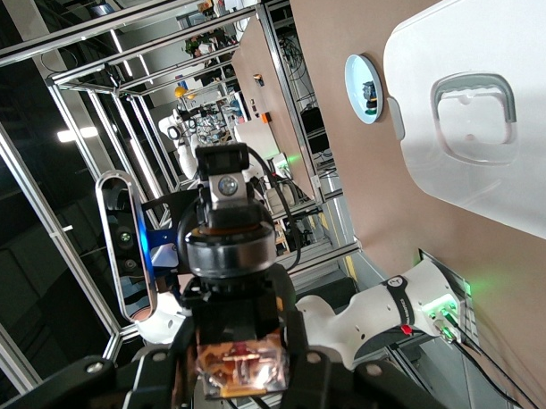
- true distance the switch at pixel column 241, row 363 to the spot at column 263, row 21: 232.7 centimeters
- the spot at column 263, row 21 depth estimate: 212.9 centimeters
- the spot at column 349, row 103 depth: 109.2 centimeters
